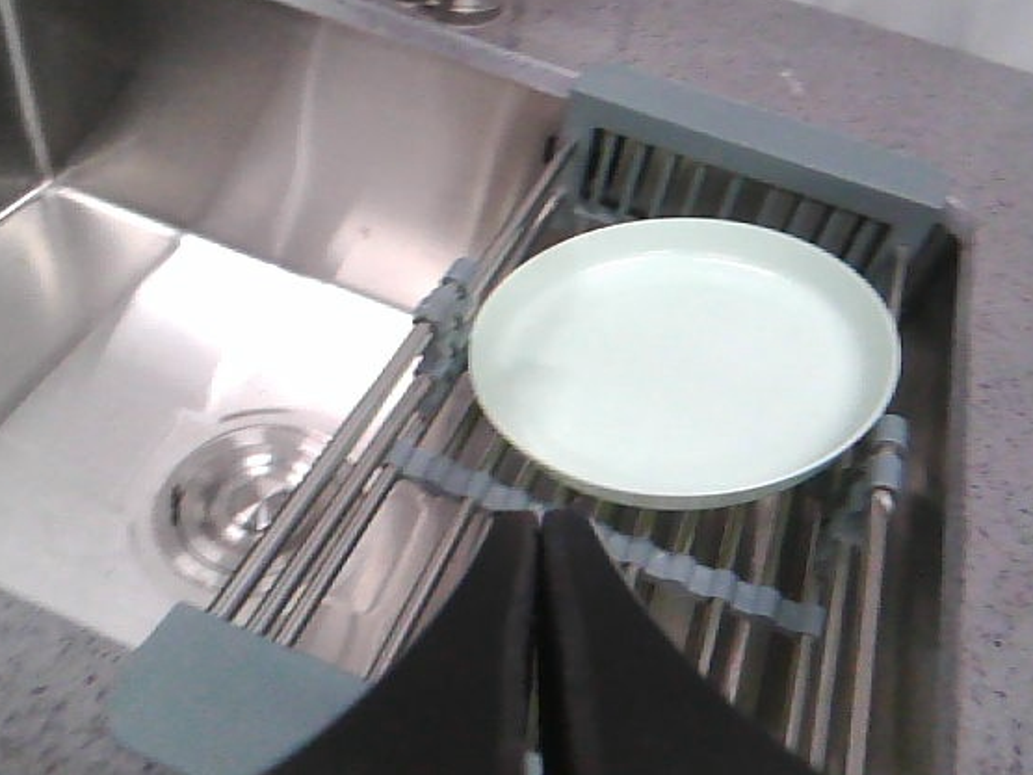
[INFO] the plate width (inches): 6.9
[INFO] distance from the plate to the drying rack (inches): 4.1
